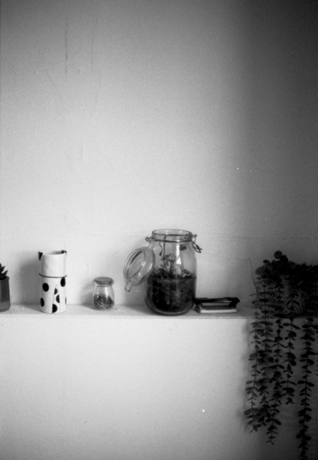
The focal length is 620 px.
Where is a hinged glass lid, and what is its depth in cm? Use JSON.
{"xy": [138, 266], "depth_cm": 138.2}
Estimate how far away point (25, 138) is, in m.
1.39
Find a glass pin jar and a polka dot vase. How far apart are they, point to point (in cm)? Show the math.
Glass pin jar: pixel (166, 271), depth ≈ 136.6 cm
Polka dot vase: pixel (52, 281), depth ≈ 136.9 cm
Gap across the image ≈ 25.1 cm
Depth gap = 136.9 - 136.6 = 0.3 cm
Straight-line distance = sqrt(gap across the image^2 + depth gap^2) = sqrt(25.1^2 + 0.3^2) = 25.1 cm
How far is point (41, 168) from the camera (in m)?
1.40
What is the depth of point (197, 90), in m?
1.39
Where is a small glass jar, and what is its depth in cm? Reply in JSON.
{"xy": [103, 293], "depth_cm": 140.4}
